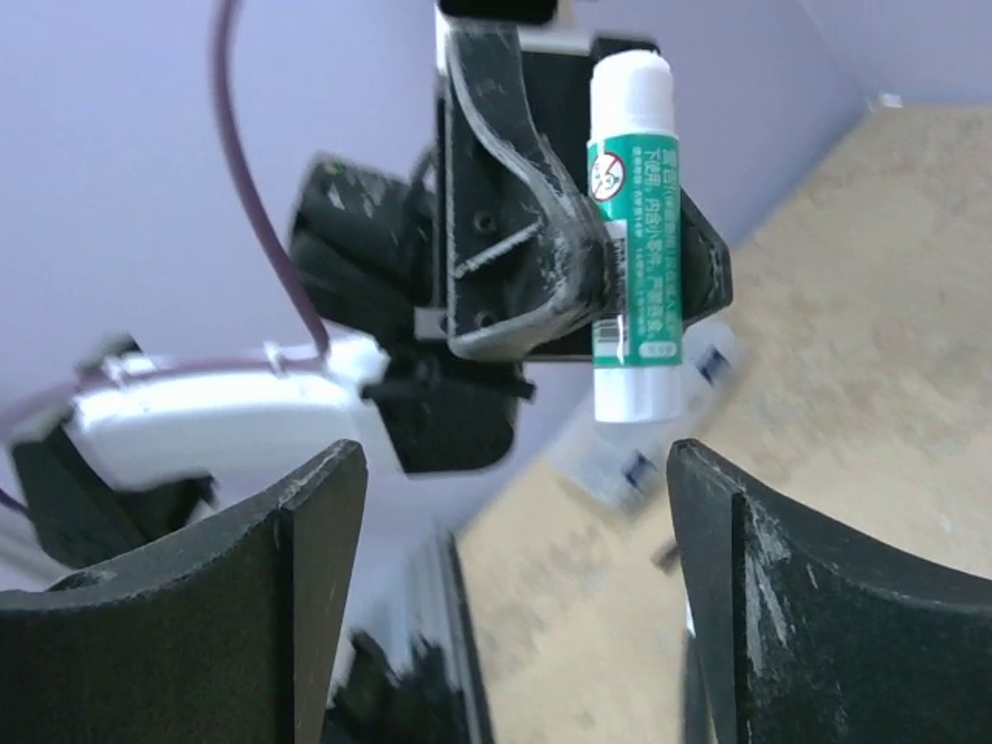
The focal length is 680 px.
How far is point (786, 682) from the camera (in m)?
0.082
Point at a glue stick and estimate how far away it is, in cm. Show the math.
Position in the image: (633, 89)
Edge pixels: (632, 51), (639, 420)
Apparent size = √((639 - 632)² + (420 - 51)²) = 369 px
True size ≈ 7.6 cm
Depth = focal length × true size / apparent size = 680 × 7.6 / 369 = 14.0 cm
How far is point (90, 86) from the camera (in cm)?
63.1
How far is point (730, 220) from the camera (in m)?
0.801
